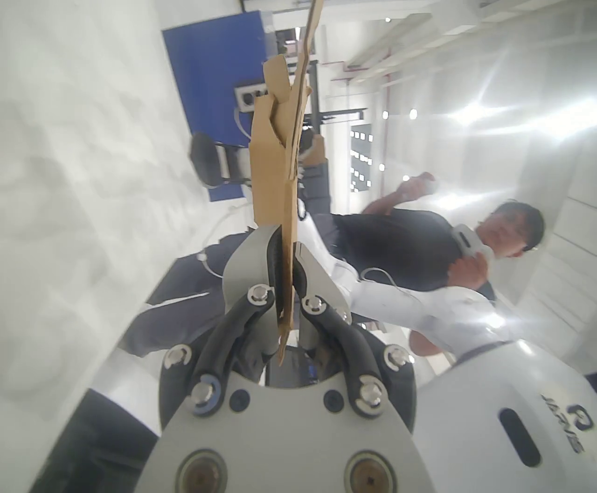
Query: distance from camera to the spot at (x=332, y=52)? [m]
Result: 5.59 m.
Query: Which is nearer to us in this shot, the spot at (x=220, y=76) or the spot at (x=280, y=24)?
Result: The spot at (x=220, y=76).
Query: The spot at (x=441, y=31) or the spot at (x=337, y=168), which one's closer?
Result: The spot at (x=441, y=31).
Query: depth from camera for the spot at (x=465, y=391)
[m]
Result: 0.32 m.
Query: Tell me the distance from the viewpoint to the spot at (x=248, y=88). [m]
Result: 0.30 m.
Query: Give me the direct distance from the spot at (x=441, y=31) to the spot at (x=248, y=88). [m]
Result: 5.78 m.
